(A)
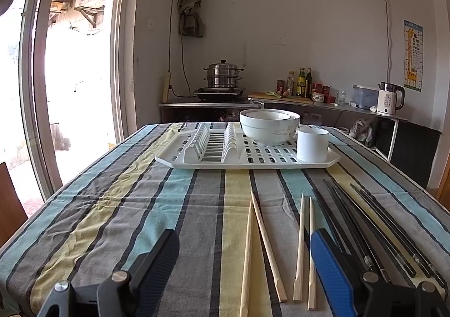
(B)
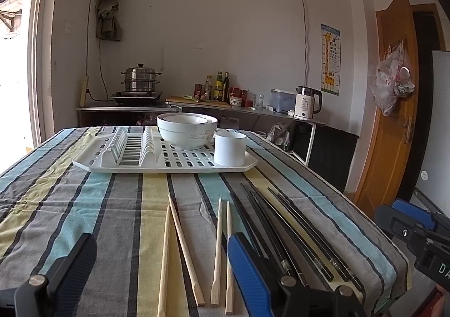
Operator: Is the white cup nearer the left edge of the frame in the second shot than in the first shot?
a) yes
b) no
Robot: a
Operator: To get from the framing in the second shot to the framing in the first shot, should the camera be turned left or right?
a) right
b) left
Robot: b
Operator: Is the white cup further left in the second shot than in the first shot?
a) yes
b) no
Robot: a
